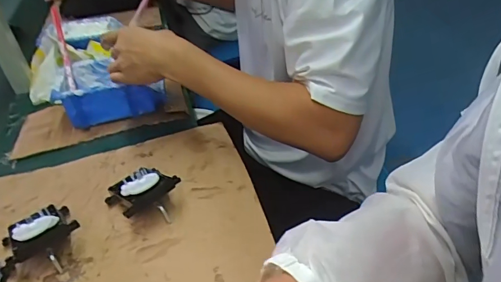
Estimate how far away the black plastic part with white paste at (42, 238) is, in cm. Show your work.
Edges: (8, 227), (79, 227)
True size ≈ 9.1 cm
Size in the image = 79 - 8 = 71 px
Focal length ≈ 400 px
Distance from the camera = focal length × true size / size in the image = 400 × 9.1 / 71 = 51.3 cm
